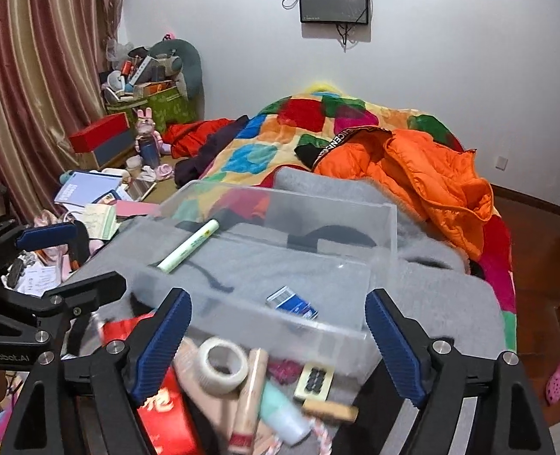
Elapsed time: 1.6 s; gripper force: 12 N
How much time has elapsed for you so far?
1.6 s
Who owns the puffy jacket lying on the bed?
I can't tell who owns it from the photo.
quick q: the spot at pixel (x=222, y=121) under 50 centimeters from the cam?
Nope.
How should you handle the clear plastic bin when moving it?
Keep it level and grip it firmly.
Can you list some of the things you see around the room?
A clear bin, orange jacket, colourful quilt, curtain and tape roll.
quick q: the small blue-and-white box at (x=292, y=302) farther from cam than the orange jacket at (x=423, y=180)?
Nope.
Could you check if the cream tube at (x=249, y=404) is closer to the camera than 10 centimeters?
Nope.
